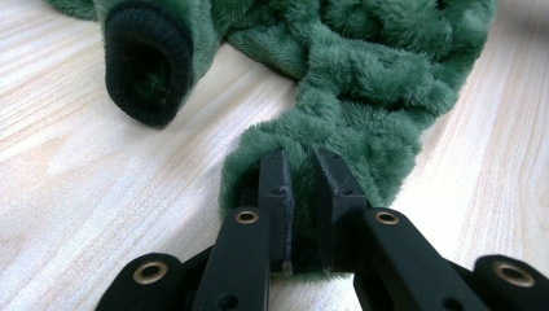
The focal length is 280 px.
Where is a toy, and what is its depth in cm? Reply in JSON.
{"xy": [378, 56], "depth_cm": 12.5}
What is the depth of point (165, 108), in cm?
10.8
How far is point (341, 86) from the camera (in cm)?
11.3
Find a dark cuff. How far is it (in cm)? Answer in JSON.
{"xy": [148, 38], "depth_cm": 8.7}
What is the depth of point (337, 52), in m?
0.125
